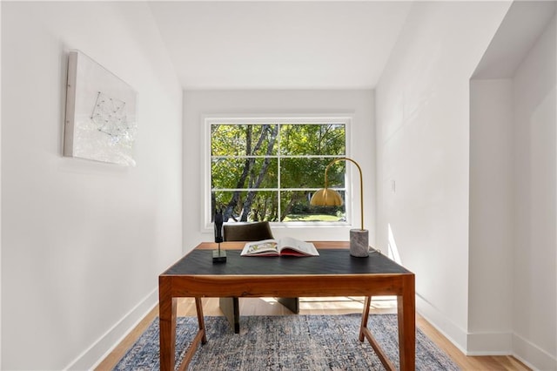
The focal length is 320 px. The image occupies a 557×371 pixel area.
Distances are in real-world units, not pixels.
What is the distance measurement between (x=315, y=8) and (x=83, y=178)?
7.83 feet

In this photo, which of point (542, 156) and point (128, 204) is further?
point (128, 204)

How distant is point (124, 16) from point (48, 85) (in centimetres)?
116

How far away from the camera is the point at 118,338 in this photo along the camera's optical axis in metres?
2.20

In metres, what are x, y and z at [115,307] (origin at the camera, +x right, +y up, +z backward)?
(-1.13, -0.85, -2.19)

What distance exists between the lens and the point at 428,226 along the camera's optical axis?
255 centimetres

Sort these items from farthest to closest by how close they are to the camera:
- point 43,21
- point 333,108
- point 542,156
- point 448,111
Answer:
point 333,108 → point 448,111 → point 542,156 → point 43,21

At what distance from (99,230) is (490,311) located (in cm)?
255

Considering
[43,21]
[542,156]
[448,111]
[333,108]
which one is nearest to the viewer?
[43,21]

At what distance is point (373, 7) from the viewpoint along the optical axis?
288cm

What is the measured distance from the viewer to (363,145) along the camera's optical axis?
13.0 ft

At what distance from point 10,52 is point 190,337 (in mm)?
1942

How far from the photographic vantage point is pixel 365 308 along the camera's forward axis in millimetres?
2131

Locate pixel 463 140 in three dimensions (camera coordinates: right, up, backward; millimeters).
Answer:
(1216, 295, -2072)

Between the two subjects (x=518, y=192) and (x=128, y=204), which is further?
(x=128, y=204)

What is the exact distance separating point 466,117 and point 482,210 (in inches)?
23.9

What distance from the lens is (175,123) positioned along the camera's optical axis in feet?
12.0

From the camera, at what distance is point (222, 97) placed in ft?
13.1

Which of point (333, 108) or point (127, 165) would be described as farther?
point (333, 108)

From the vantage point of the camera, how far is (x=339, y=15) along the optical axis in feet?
9.66

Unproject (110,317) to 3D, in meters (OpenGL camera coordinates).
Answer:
(-1.13, -0.89, -2.12)

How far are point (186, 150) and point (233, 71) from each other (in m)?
1.13

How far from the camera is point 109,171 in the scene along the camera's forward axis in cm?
211
